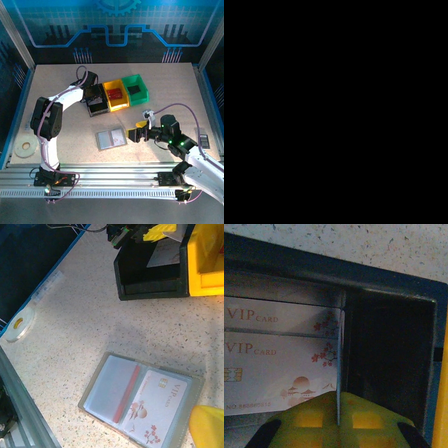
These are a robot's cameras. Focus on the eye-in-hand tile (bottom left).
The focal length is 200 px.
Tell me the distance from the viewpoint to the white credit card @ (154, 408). About 24.5 centimeters from the camera.
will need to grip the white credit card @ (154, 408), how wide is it Maybe 5.4 centimeters.
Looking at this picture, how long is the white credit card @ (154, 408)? Maybe 8.7 centimeters.
